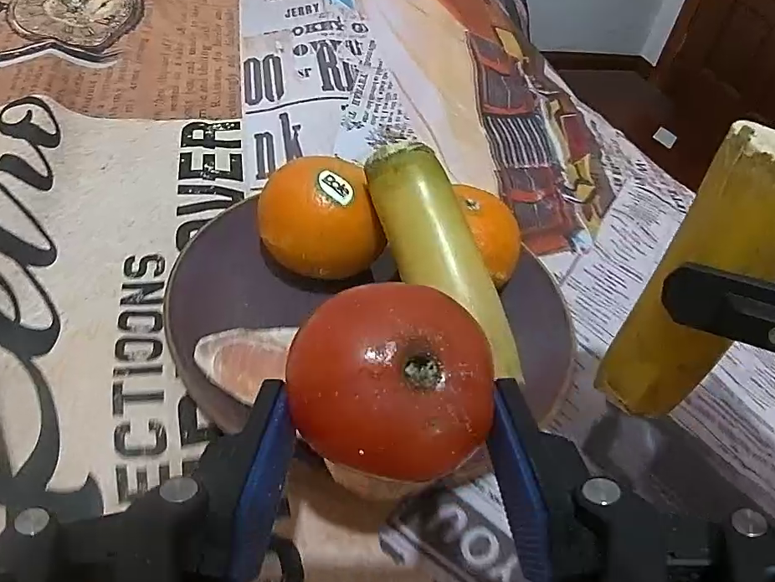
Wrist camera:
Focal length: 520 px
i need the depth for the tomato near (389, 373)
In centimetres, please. 9.9 centimetres.
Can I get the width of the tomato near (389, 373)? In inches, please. 1.7 inches.
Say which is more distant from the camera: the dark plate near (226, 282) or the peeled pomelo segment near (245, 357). The dark plate.
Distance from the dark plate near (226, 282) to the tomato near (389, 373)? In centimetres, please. 16.1 centimetres.
